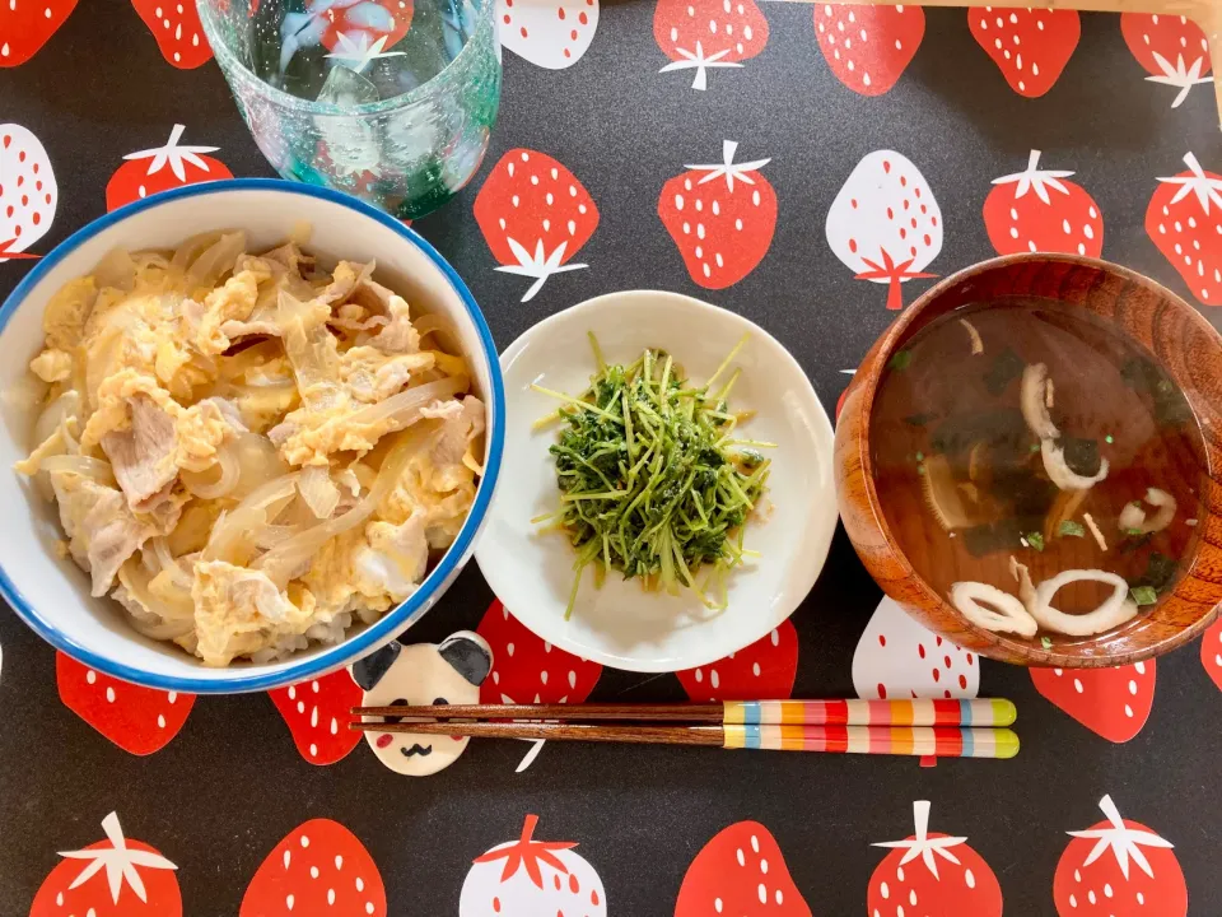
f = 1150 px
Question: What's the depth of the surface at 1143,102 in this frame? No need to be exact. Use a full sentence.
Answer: The depth of the surface at 1143,102 is 43 centimetres.

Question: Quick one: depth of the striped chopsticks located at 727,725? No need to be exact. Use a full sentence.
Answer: Measured from the camera, the striped chopsticks located at 727,725 is 37 centimetres away.

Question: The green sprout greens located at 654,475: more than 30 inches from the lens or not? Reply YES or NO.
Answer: NO

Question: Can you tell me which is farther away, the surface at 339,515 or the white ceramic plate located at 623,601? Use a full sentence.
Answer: Of the two, the surface at 339,515 and the white ceramic plate located at 623,601, the farther is the white ceramic plate located at 623,601.

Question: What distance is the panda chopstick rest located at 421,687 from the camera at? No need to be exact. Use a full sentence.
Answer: Looking through the camera, the panda chopstick rest located at 421,687 is about 37 centimetres away.

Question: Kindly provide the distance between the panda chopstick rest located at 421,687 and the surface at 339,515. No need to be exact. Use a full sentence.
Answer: Taking depth into account, the panda chopstick rest located at 421,687 and the surface at 339,515 are 8 centimetres apart.

